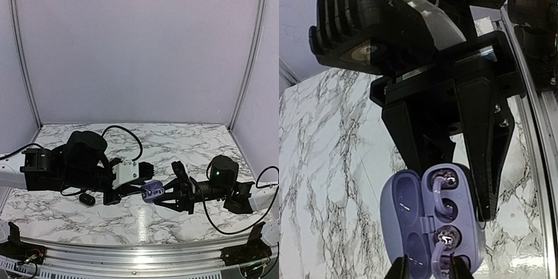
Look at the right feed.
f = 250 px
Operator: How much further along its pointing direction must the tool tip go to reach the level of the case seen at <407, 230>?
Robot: Roughly 26 millimetres
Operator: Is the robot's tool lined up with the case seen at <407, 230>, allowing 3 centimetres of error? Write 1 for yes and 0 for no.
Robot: 1
